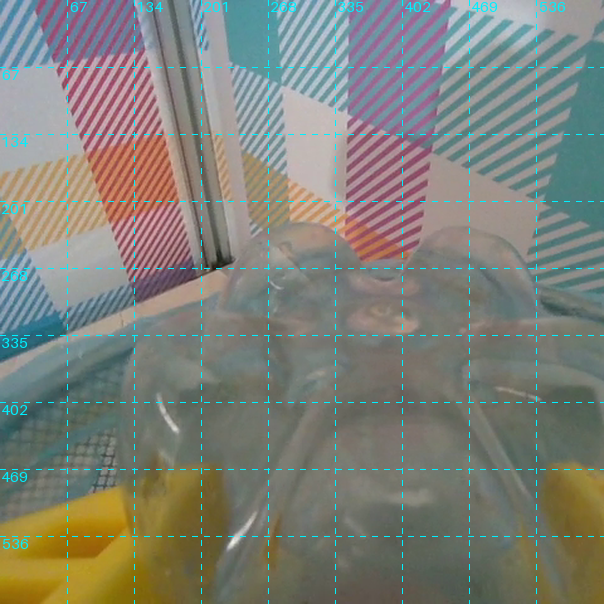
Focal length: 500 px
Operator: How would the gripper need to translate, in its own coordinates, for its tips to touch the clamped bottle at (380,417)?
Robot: left 0.1 cm / up 2.7 cm / back 1.2 cm
